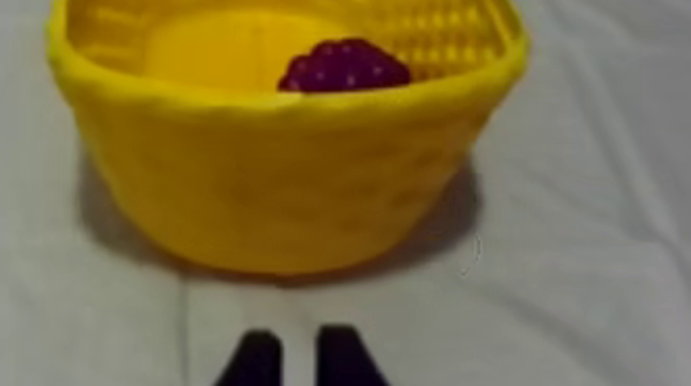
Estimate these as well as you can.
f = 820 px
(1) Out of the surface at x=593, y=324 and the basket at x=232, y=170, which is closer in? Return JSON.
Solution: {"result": "basket at x=232, y=170"}
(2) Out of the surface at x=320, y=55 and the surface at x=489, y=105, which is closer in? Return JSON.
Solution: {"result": "surface at x=489, y=105"}
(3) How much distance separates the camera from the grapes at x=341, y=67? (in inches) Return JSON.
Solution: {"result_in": 14.4}
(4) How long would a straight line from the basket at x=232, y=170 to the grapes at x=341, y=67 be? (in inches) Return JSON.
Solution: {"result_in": 4.2}
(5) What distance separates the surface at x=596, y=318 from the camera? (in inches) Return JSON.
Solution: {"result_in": 13.6}
